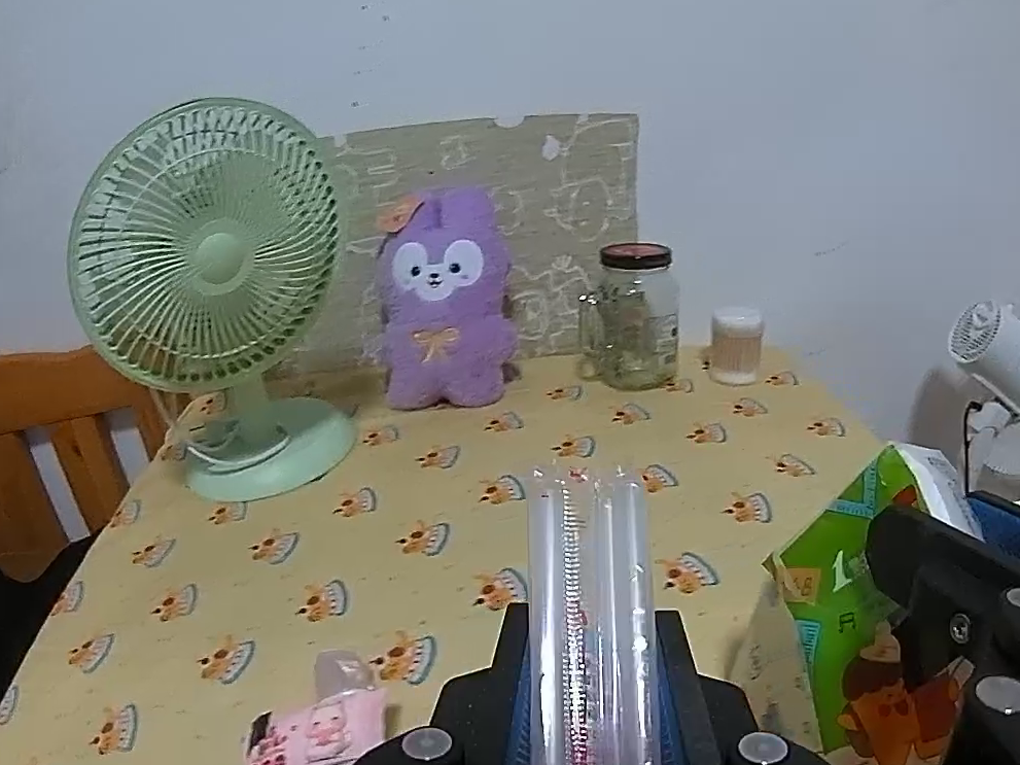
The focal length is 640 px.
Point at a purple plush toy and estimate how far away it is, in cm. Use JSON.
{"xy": [445, 259], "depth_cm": 58.2}
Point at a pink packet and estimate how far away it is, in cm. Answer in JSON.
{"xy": [324, 738], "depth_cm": 25.8}
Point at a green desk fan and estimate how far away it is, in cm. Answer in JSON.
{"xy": [205, 232], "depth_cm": 34.5}
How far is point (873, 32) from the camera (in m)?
0.585
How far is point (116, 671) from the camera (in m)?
0.306
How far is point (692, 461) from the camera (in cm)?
51.3
